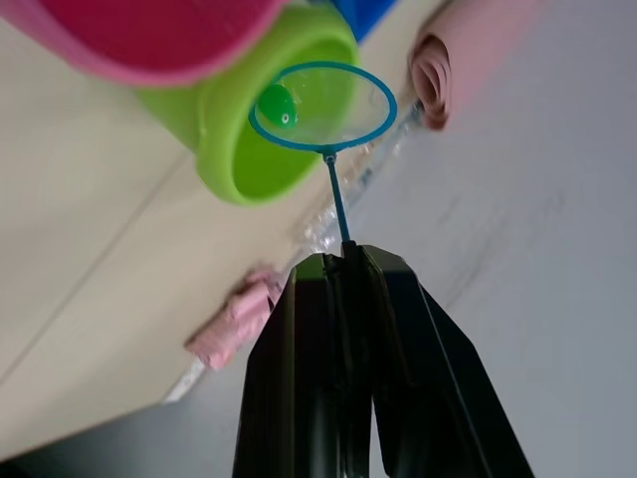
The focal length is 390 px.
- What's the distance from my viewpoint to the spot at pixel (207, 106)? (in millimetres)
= 168
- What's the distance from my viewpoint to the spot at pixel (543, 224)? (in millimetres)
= 619
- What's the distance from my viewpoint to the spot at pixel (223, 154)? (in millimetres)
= 175
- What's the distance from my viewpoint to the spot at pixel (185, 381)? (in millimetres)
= 684
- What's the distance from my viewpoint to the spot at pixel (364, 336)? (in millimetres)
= 69
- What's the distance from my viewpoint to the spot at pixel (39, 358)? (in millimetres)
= 313
